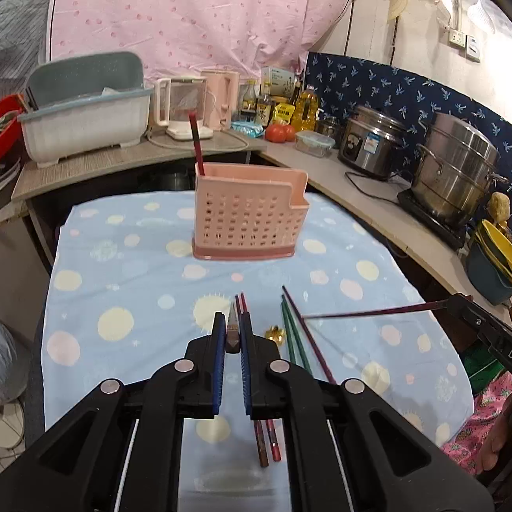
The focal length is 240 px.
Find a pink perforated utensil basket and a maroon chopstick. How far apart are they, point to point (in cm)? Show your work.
Pink perforated utensil basket: pixel (249, 215), depth ≈ 36.5 cm
Maroon chopstick: pixel (310, 336), depth ≈ 31.4 cm
Gap across the image ≈ 19.3 cm
Depth gap = 36.5 - 31.4 = 5.1 cm
Total distance = √(gap across the image² + depth gap²) = √(19.3² + 5.1²) = 20.0 cm
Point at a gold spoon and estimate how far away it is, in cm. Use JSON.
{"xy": [276, 333], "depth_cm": 30.7}
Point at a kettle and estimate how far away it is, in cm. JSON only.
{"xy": [184, 106], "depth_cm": 88.0}
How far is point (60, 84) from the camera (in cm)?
50.2
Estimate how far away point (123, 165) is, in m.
0.550
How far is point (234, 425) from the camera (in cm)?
21.8
